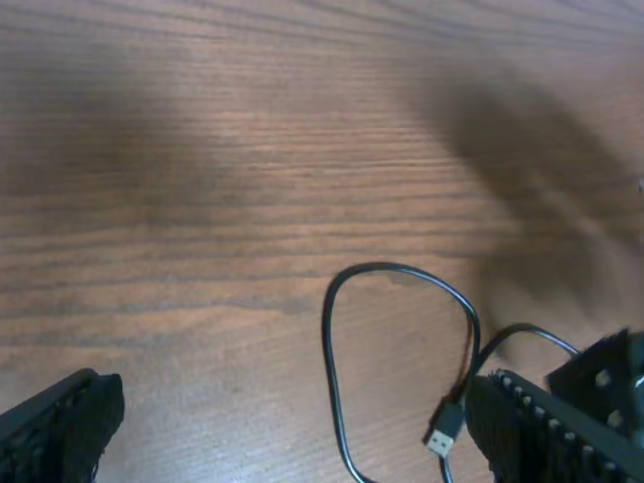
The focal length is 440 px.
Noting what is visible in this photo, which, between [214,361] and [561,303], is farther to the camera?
[561,303]

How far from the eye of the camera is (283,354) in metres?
0.26

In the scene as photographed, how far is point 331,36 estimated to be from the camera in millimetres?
331

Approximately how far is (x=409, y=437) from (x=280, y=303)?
0.394 feet

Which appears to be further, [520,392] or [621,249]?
[621,249]

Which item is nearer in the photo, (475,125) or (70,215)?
(70,215)

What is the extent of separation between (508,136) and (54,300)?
363 millimetres

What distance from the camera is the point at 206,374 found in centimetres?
23.9

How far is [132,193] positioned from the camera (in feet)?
0.80

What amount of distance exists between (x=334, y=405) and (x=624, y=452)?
0.21m

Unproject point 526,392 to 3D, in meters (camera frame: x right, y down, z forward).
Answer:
(0.037, 0.028, 0.082)

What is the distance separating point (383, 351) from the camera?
0.29 meters

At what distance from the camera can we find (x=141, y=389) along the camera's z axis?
0.22 metres

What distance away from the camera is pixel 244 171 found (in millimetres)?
276

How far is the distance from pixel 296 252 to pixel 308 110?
10.3 cm

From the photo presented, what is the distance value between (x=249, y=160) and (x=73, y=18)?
0.14 meters

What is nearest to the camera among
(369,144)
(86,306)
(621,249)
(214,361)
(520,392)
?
(520,392)

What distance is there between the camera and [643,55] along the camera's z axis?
0.51m

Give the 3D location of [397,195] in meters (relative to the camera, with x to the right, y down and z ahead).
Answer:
(0.054, -0.033, 0.321)

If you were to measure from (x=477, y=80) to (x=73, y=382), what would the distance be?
39.4 cm

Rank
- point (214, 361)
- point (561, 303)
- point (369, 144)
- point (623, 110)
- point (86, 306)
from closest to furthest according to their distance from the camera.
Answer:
point (86, 306) → point (214, 361) → point (369, 144) → point (561, 303) → point (623, 110)

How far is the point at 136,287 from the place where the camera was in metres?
0.23

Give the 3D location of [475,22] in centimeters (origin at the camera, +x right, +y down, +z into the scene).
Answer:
(13.9, -20.0, 40.3)
